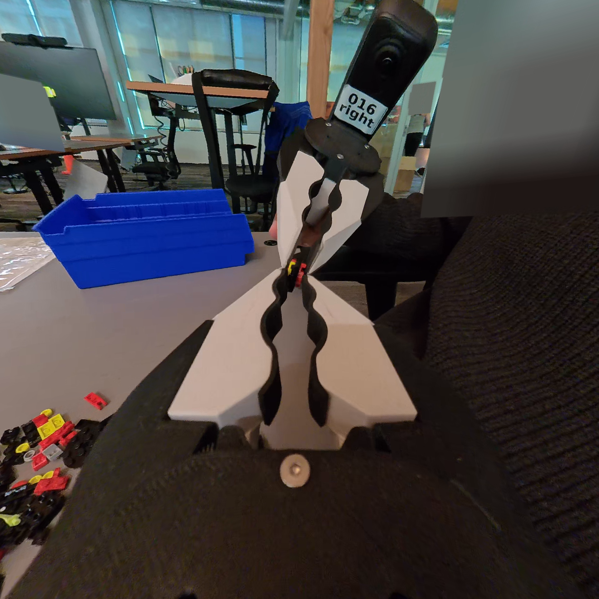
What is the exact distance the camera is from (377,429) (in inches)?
2.44

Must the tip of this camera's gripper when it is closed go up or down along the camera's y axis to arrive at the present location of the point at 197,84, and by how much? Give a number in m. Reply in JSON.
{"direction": "up", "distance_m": 1.076}

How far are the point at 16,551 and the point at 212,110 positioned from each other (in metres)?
1.80

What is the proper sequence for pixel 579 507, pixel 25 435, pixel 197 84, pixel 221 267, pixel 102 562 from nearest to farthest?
pixel 102 562
pixel 579 507
pixel 25 435
pixel 221 267
pixel 197 84

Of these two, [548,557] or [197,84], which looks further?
[197,84]

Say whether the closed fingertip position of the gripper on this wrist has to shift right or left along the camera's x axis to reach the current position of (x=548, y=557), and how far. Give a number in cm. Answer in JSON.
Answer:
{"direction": "right", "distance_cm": 4.3}

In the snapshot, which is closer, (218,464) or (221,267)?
(218,464)

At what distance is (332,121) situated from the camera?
0.23m

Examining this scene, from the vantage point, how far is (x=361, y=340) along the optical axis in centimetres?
8.7

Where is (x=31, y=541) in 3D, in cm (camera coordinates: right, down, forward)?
(-17.0, 15.4, 16.0)

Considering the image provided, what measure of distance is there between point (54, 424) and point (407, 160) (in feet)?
17.29

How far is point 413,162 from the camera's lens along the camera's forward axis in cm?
439.9

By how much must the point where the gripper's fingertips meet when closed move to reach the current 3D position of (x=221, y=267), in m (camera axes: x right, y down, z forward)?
(-0.146, -0.045, 0.321)

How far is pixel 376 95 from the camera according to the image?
0.642 ft

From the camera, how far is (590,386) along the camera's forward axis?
0.13 meters

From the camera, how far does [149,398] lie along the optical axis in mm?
68

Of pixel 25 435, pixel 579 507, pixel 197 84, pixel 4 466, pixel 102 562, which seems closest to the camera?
pixel 102 562

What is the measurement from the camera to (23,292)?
0.39 meters

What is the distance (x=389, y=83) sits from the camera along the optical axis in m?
0.18

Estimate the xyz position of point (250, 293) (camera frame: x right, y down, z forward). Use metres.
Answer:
(-0.022, -0.003, 0.113)

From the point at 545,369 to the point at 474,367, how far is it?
3.9cm

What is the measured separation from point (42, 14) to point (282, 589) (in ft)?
26.21

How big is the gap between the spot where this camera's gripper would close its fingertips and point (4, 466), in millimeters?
267

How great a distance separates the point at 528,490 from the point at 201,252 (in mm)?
455

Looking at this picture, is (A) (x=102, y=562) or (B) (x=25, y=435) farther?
(B) (x=25, y=435)

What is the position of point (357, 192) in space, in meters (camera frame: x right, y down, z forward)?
(0.046, -0.085, 0.199)

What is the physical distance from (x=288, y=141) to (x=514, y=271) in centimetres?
20.0
